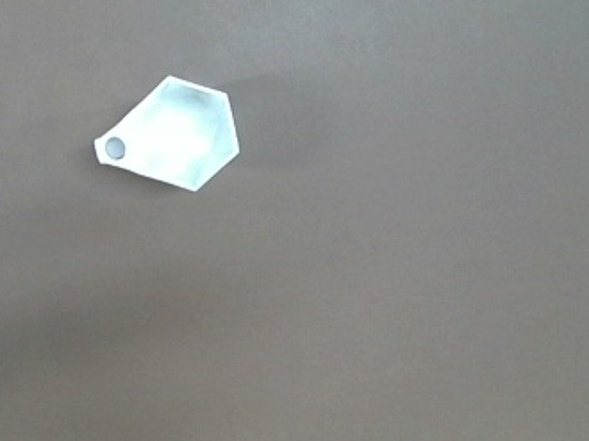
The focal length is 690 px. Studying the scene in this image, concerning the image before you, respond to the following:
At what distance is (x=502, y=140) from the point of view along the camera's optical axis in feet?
2.091

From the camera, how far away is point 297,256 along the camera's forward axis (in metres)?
0.638

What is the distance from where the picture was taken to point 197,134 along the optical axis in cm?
56.8

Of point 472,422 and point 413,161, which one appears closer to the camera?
point 413,161

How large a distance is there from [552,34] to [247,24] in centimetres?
26.4

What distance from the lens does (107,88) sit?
59.2cm

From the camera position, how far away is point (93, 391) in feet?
2.109

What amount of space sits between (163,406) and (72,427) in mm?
91

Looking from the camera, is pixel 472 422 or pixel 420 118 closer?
pixel 420 118

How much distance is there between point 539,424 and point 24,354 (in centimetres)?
49.7

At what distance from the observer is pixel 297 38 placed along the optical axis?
60.1 centimetres

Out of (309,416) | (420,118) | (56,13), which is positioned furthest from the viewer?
(309,416)

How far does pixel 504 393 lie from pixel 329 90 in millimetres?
333

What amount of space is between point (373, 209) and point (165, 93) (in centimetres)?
21.5

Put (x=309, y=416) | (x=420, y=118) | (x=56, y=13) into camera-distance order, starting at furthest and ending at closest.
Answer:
(x=309, y=416) → (x=420, y=118) → (x=56, y=13)

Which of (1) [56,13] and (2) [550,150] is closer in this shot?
(1) [56,13]

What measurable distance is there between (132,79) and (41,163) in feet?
0.366

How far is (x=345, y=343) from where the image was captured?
65.9 cm

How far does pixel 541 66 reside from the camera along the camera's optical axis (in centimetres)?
62.8

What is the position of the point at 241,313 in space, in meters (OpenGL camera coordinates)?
(-0.050, -0.086, -0.643)

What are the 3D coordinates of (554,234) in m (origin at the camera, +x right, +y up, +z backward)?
(0.233, -0.013, -0.660)

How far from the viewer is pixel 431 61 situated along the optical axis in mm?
617

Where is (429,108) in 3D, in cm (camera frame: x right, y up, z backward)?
(11.7, 9.9, -62.5)
